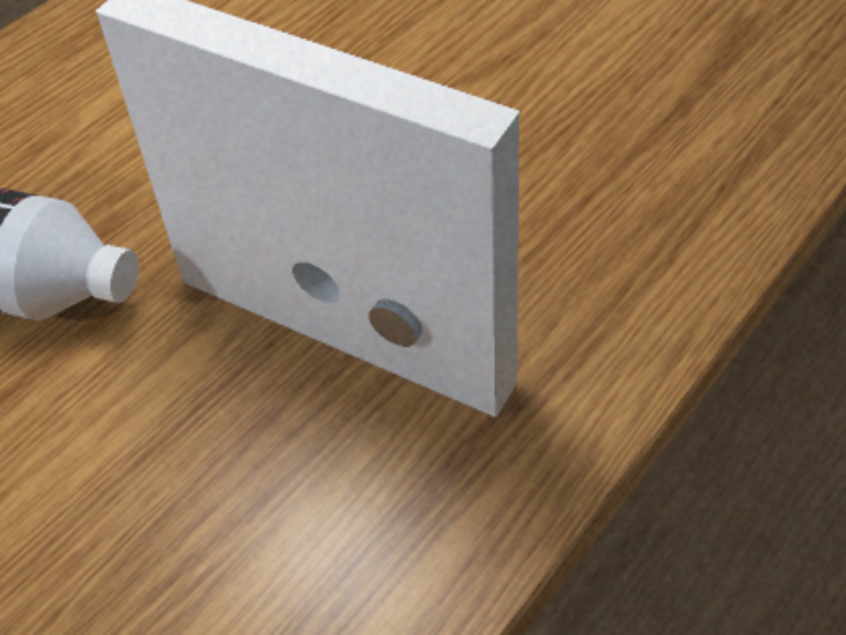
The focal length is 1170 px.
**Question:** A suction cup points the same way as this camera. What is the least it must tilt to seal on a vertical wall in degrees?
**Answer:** 52

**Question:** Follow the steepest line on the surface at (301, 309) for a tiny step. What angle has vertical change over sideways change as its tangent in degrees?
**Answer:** 90

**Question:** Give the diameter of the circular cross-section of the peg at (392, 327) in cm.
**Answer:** 2.8

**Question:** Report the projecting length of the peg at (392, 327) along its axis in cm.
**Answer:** 0.6

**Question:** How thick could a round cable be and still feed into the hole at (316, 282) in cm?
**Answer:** 3.0

